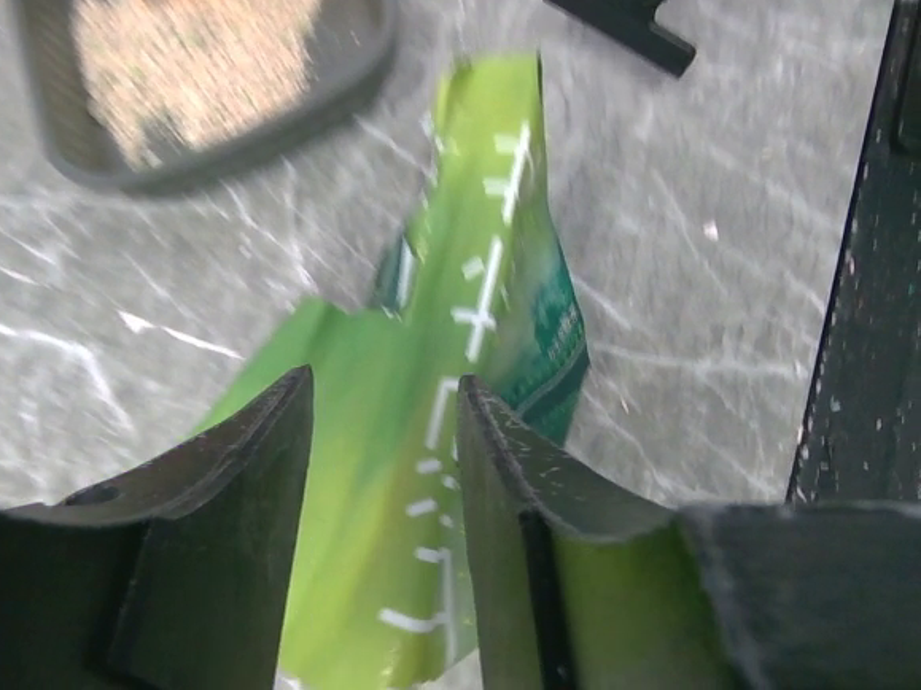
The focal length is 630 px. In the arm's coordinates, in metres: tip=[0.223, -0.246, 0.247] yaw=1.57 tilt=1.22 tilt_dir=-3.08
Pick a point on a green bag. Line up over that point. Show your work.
Green bag: pixel (473, 296)
Going straight down, the gripper lands at: (415, 418)
Offset right in the picture ≈ 0.019 m
Offset up in the picture ≈ 0.039 m
Picture right, in the arm's axes = (cos(yaw), sin(yaw)) = (cos(1.57), sin(1.57)) = (0.001, 1.000)
Picture up, in the arm's axes = (-sin(yaw), cos(yaw)) = (-1.000, 0.001)
Move = offset right × picture right + offset up × picture up = 0.019 × (0.001, 1.000) + 0.039 × (-1.000, 0.001) = (-0.039, 0.019) m
Goal = tip + move = (0.223, -0.246) + (-0.039, 0.019) = (0.184, -0.227) m
Distance to move = √((-0.039)² + 0.019²) = 0.043 m
Lined up to begin with (within 0.02 m)? 0.043 ≥ 0.02, so no
